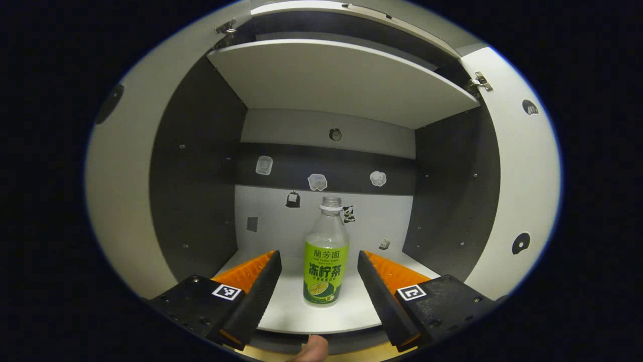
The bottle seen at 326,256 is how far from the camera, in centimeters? That's 18.0 cm.
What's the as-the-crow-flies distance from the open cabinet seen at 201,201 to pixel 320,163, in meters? Roughly 0.272 m.
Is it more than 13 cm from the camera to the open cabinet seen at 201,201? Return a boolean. true
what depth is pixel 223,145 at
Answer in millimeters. Pixel 223,145 sits about 270 mm away.
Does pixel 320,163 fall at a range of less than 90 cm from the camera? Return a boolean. true
